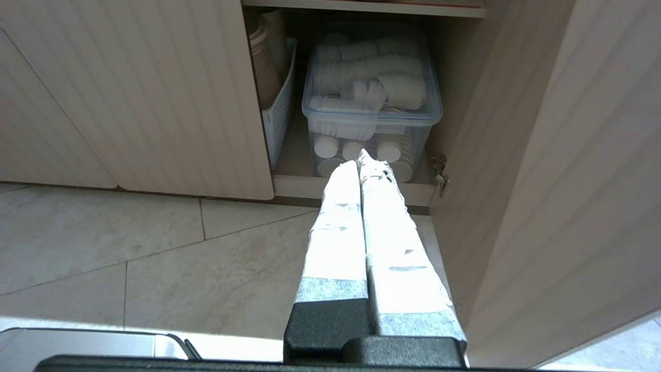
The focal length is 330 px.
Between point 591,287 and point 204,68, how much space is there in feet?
2.093

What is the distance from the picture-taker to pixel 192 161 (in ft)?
2.545

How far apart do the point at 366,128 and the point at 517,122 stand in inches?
12.58

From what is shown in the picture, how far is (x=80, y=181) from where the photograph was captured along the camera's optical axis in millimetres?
868

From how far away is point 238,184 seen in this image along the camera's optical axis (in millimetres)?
830

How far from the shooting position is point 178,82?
606 millimetres

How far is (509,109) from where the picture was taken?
49.6 cm

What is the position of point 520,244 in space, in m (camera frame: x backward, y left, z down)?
(-0.481, -0.273, 0.082)

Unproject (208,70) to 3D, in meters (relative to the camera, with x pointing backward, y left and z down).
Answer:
(-0.582, 0.221, -0.208)

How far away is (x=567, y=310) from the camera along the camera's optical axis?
39.2cm

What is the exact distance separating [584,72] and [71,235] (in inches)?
42.90

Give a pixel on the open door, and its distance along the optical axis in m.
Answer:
(542,181), 0.427 m

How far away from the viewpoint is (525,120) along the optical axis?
0.460 meters

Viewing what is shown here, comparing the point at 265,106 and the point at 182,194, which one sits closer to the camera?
the point at 265,106

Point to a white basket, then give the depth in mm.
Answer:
(279, 108), 803 mm

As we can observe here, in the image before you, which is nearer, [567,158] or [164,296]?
[567,158]

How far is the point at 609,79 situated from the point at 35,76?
0.889 meters

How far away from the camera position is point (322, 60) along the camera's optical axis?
84.1cm
